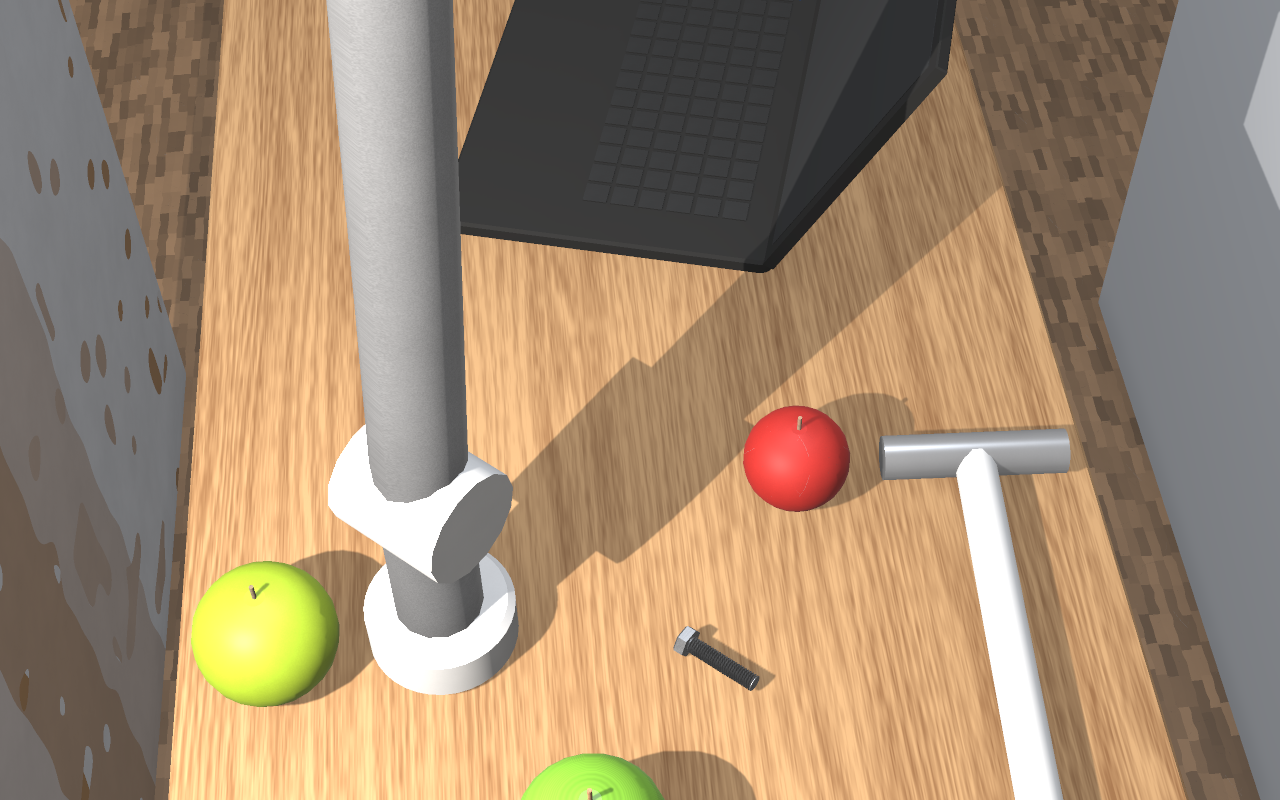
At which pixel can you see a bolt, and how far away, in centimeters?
(714,658), 104.9 centimeters

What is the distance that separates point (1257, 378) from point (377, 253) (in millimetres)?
1079

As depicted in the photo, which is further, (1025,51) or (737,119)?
(1025,51)

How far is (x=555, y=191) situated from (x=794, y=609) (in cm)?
35.7

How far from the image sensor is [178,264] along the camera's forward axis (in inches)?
85.96

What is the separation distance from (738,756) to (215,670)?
0.284 metres

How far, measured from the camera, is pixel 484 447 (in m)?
1.158

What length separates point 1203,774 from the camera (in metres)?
1.762

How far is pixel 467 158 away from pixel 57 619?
50.7 centimetres

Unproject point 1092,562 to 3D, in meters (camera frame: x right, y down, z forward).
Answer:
(0.263, 0.095, 1.100)

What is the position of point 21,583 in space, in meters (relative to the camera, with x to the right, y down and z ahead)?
(-0.453, 0.134, 1.384)

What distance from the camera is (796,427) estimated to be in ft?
3.580

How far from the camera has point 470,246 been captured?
49.74 inches

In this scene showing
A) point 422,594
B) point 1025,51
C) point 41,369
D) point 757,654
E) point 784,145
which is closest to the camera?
point 422,594

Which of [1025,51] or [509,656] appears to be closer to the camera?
[509,656]

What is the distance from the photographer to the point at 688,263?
1.248m

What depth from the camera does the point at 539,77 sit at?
53.12 inches

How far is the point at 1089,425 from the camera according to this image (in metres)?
2.021
